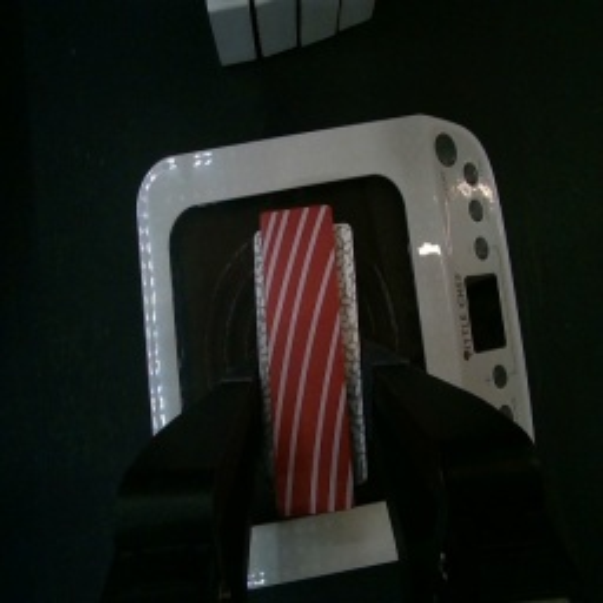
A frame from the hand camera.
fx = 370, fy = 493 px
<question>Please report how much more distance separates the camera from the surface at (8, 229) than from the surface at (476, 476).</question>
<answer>11.4 centimetres</answer>
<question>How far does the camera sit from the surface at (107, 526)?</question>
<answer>17.6 centimetres</answer>
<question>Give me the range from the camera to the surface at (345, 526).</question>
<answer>16.5 centimetres</answer>
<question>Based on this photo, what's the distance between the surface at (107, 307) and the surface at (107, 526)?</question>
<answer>7.9 centimetres</answer>
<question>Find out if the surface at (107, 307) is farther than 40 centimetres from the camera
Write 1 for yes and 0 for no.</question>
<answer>0</answer>
